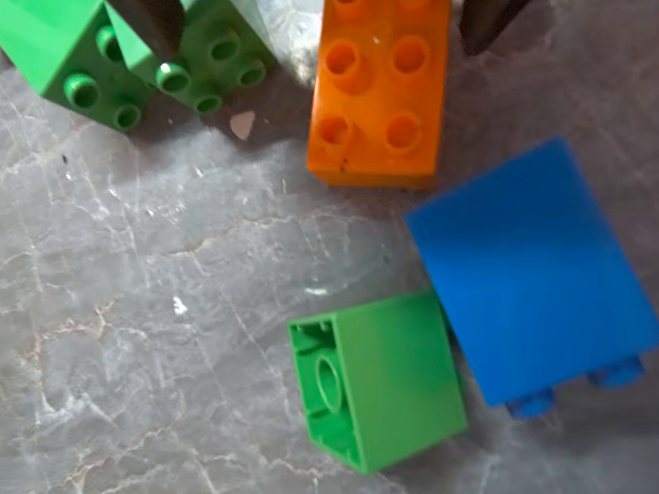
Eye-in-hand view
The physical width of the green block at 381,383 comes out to 42mm.
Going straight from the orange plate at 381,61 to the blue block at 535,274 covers 52mm.
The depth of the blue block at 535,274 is 73mm.
